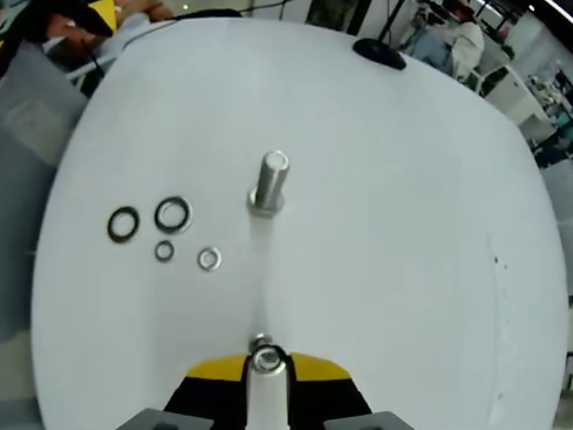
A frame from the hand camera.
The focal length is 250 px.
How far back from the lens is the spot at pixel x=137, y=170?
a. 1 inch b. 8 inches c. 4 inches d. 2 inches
b
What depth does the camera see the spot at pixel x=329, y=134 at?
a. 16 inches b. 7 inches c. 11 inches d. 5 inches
c
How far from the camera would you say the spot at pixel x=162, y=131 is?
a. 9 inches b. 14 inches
a
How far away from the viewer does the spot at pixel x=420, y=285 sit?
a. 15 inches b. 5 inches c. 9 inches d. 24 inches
c
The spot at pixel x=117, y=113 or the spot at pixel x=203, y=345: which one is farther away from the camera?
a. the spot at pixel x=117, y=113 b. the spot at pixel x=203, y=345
a
